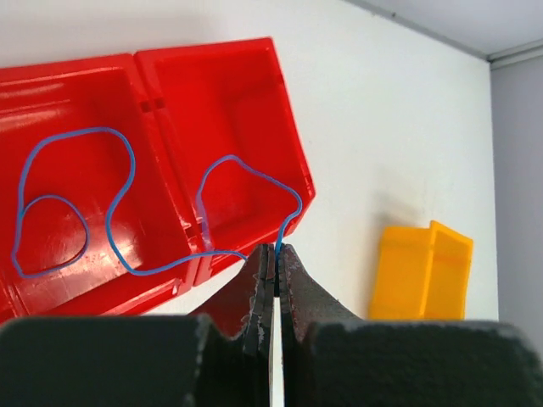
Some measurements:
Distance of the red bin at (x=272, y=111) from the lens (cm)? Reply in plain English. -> Maybe 31.9 centimetres.
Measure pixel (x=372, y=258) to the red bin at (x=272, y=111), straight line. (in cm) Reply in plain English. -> Estimated: 27.5 centimetres.
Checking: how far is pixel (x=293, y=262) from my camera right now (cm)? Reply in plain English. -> I'd say 11.8 centimetres.
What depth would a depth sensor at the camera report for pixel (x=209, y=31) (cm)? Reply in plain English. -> Estimated at 35.3 centimetres.
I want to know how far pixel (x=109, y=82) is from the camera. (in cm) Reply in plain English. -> Estimated at 23.9 centimetres.
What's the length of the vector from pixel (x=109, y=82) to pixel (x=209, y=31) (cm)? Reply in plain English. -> I'd say 14.9 centimetres.
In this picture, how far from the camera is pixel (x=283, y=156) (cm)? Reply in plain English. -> Looks like 33.0 centimetres.
